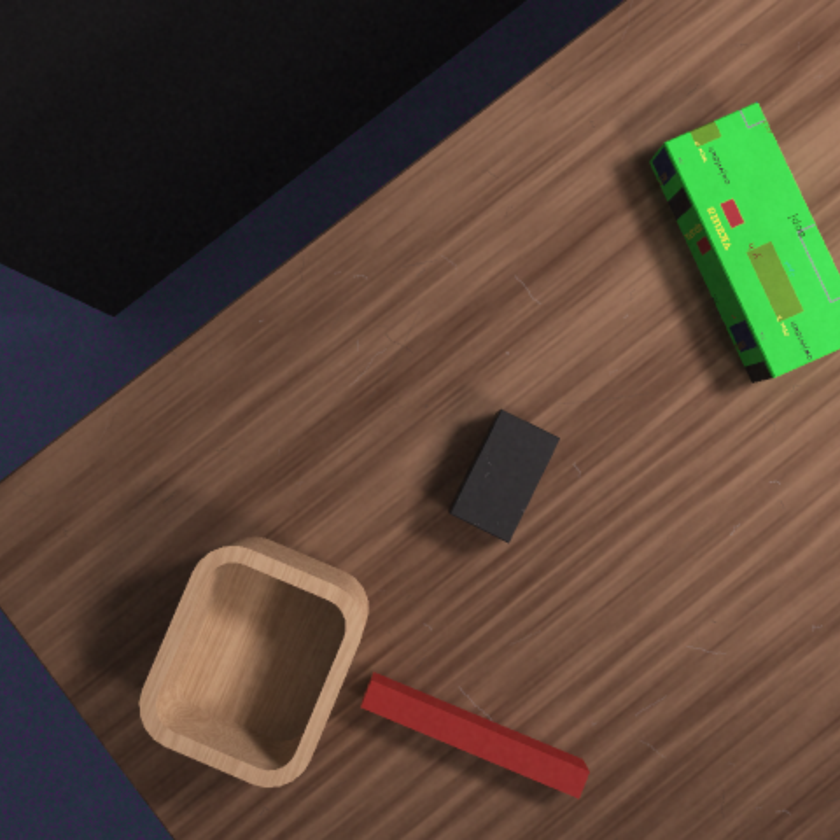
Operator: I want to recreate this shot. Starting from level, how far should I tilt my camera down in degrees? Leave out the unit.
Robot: 87
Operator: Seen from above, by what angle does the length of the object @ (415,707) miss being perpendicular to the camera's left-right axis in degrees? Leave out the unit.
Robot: 70
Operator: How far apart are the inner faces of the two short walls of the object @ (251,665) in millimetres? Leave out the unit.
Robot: 86
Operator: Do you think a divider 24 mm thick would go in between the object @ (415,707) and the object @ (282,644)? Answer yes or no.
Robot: No
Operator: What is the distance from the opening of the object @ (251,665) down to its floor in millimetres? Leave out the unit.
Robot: 41
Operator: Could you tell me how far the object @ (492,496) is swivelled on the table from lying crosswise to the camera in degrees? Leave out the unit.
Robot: 64
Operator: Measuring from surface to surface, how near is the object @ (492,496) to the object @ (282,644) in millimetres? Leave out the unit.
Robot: 62
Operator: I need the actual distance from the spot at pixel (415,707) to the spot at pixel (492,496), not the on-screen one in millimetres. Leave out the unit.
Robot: 117
